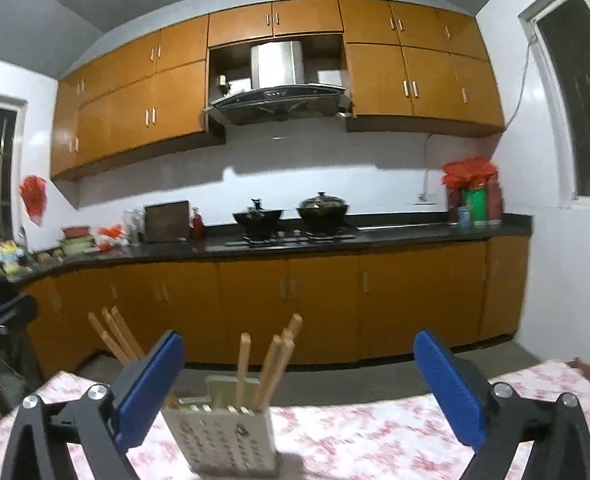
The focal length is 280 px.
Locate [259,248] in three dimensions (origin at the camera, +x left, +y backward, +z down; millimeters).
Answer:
(189, -1467, 46)

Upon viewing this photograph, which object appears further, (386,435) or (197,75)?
(197,75)

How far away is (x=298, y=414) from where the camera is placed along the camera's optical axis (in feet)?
1.377

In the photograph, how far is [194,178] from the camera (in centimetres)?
203.7

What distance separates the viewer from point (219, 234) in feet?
6.715

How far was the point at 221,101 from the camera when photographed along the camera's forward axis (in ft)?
4.959

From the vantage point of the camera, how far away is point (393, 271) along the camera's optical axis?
143.5 cm

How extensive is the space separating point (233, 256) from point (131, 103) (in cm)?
139.9

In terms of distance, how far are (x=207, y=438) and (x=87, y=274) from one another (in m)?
1.894

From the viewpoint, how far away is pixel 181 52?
1542 mm

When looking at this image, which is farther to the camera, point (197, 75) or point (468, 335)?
point (197, 75)

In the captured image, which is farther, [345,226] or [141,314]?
[345,226]

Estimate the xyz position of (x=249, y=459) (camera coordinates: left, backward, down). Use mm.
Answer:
(60, -274, 279)

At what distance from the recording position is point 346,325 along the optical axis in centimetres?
149.2

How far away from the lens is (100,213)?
83.94 inches

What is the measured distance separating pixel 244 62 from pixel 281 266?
1568mm

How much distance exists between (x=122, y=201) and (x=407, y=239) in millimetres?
2238

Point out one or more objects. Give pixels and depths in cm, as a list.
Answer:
- cloth [393, 460]: 29.1 cm
